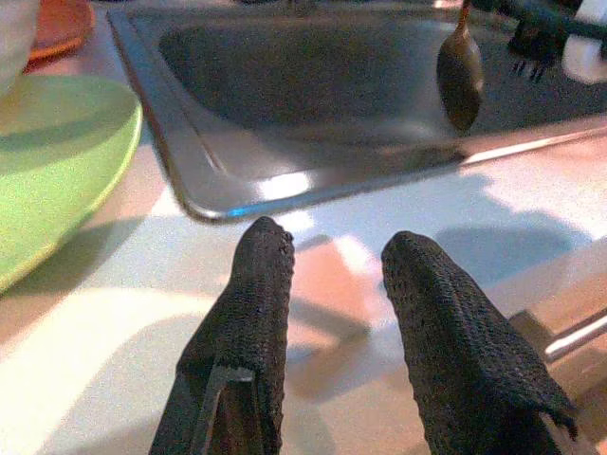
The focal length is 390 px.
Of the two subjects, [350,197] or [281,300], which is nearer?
[281,300]

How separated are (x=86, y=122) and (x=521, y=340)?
21.5 cm

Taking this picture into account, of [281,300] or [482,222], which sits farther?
[482,222]

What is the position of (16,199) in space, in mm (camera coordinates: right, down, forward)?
(-120, -14, 156)

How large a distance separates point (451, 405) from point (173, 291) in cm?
10.3

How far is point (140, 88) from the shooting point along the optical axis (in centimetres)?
26.0

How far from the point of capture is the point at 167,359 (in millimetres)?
118

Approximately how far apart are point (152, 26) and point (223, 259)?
1.203 ft

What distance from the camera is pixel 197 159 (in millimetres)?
195

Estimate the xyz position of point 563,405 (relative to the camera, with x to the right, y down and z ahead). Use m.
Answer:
(0.036, 0.025, 0.055)

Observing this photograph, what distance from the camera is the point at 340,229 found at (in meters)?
0.171

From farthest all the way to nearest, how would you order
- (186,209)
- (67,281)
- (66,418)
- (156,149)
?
(156,149)
(186,209)
(67,281)
(66,418)

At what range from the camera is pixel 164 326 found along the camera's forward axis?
12.6 centimetres

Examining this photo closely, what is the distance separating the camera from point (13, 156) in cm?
17.6

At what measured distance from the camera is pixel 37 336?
11.8 cm

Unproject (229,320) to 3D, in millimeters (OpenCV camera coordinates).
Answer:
(-13, 15, 65)

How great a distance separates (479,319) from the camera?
2.56 inches

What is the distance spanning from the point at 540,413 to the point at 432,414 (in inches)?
0.76

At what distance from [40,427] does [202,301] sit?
55mm

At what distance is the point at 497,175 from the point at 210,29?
1.234 feet

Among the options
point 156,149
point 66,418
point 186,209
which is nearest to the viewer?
point 66,418

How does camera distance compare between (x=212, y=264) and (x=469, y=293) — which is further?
(x=212, y=264)

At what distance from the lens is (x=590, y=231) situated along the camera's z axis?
0.195 m
